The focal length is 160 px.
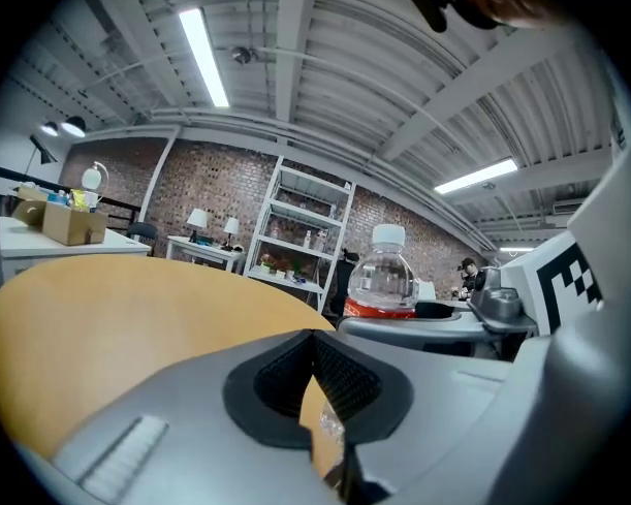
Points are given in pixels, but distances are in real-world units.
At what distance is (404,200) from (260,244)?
9.202 ft

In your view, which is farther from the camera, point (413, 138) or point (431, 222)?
point (431, 222)

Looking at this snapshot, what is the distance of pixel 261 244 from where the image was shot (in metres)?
2.28

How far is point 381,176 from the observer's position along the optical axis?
2.37 metres

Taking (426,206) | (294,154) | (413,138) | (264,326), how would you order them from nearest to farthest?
(264,326), (413,138), (294,154), (426,206)

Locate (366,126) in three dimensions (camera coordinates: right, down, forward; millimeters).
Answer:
(748, -1849, 1855)

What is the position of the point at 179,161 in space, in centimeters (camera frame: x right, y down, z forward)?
(-238.1, -159.8, 195.2)

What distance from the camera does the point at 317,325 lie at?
1.655 ft

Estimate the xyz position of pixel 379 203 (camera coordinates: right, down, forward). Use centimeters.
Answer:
(118.1, -89.5, 268.5)

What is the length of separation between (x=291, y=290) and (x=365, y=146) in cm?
275.2

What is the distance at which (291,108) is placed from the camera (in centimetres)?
164.6

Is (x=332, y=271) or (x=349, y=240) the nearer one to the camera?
(x=332, y=271)

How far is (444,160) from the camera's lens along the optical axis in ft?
6.22

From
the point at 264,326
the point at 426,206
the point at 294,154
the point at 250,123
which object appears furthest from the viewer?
the point at 426,206

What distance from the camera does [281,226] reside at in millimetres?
2352

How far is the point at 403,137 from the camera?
1.63 meters

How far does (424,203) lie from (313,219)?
2.33m

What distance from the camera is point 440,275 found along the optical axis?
3031 millimetres

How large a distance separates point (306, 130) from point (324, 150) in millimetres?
458

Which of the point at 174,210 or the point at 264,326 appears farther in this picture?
the point at 174,210

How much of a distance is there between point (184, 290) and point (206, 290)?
0.08 meters

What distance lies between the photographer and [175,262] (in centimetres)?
66.8

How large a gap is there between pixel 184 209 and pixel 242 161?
122.8cm
